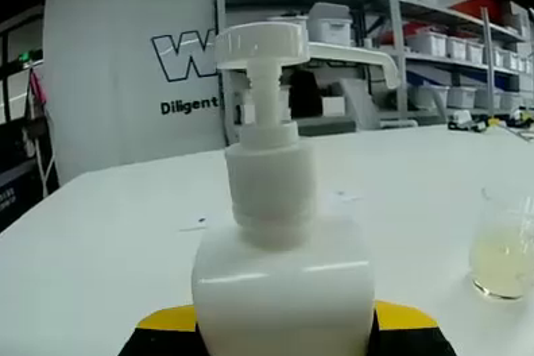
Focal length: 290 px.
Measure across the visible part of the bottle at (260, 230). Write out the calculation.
Actual size ≈ 5.2 cm
Edges: (208, 230), (356, 230)
Size in pixels = 356 − 208 = 148 px
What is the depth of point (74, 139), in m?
2.058
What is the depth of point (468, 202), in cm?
38.0
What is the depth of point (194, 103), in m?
2.491
